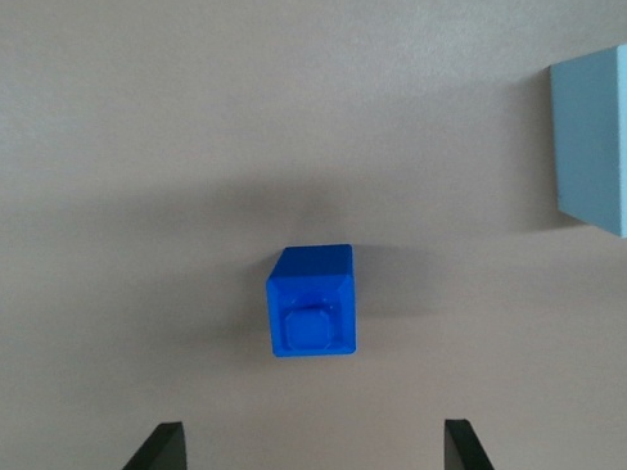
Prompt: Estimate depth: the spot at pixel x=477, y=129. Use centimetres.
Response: Somewhere near 29.8 cm.

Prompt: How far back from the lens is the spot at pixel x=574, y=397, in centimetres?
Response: It's roughly 33.2 cm from the lens.

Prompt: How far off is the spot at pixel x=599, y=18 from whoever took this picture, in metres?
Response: 0.279 m or so.

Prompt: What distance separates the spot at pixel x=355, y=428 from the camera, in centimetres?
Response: Close to 34.9 cm.

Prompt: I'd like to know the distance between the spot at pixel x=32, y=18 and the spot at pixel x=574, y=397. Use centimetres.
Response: Best guess: 42.4 cm.

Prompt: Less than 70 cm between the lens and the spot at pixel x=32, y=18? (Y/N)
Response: Y

